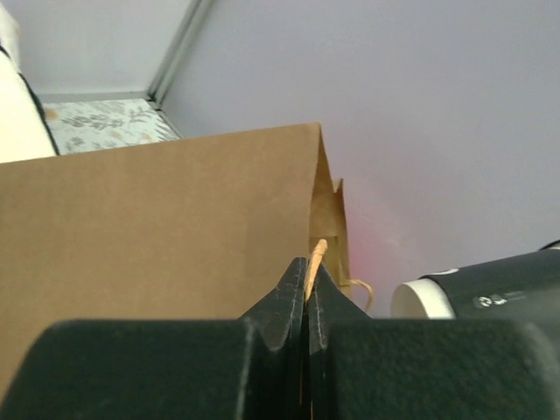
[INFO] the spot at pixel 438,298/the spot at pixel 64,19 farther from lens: the spot at pixel 64,19
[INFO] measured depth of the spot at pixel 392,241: 71 cm
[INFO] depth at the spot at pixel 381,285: 75 cm
